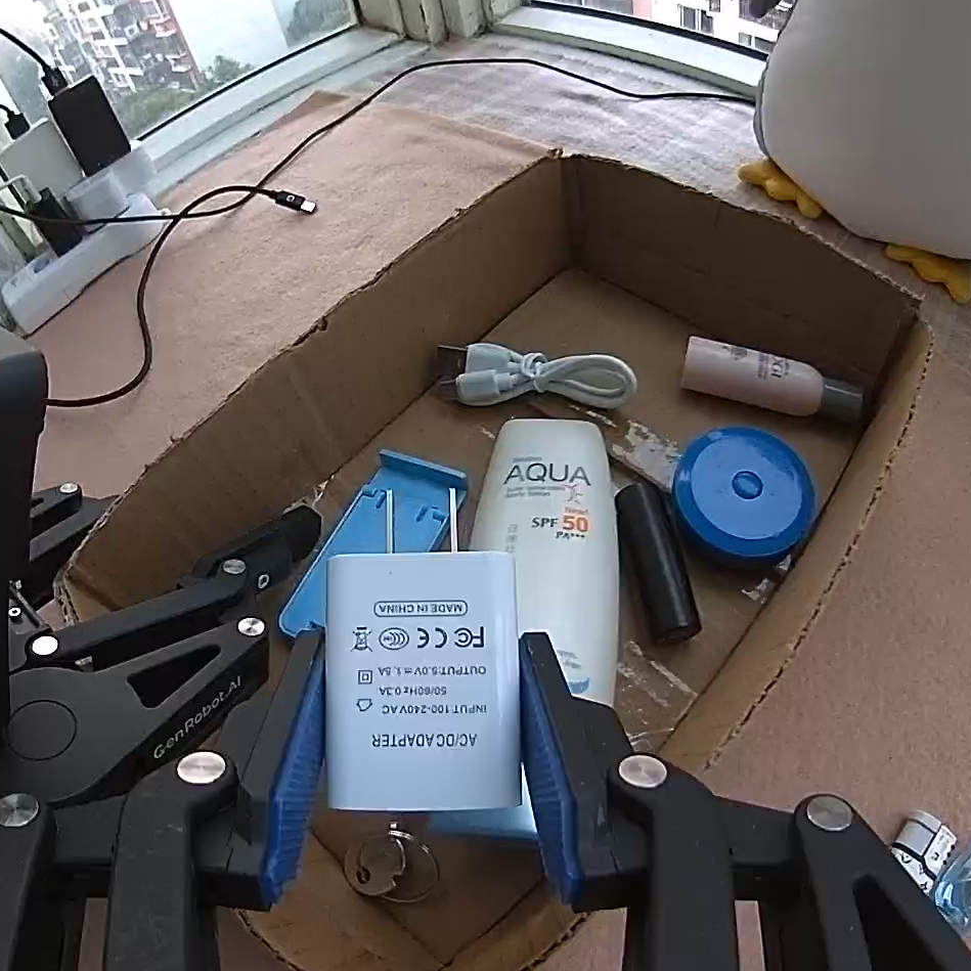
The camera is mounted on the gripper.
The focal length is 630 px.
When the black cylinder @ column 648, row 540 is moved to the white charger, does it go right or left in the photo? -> left
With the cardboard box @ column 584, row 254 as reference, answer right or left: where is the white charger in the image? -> left
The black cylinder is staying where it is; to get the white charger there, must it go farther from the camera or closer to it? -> farther
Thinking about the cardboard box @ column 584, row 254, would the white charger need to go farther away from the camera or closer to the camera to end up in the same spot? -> farther
